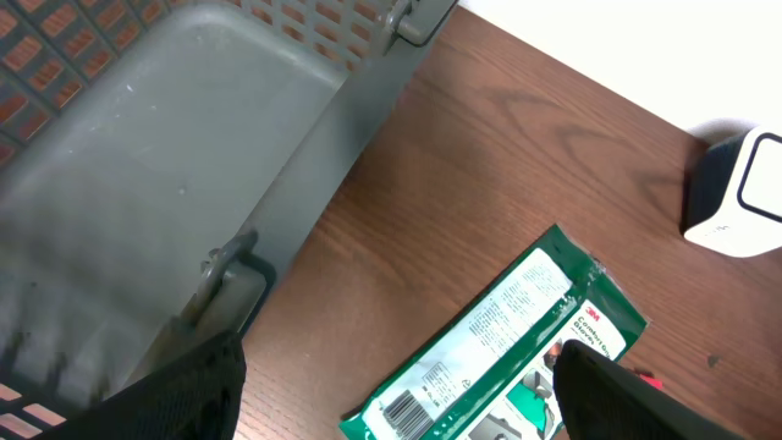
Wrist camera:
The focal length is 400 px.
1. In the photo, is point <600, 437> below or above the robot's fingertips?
below
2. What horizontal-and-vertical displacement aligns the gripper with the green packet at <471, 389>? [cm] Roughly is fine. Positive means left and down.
(-7, +22)
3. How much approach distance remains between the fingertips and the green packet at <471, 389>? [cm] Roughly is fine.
18
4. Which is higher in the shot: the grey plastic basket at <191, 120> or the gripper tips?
the grey plastic basket at <191, 120>
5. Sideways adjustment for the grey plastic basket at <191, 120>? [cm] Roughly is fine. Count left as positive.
+19
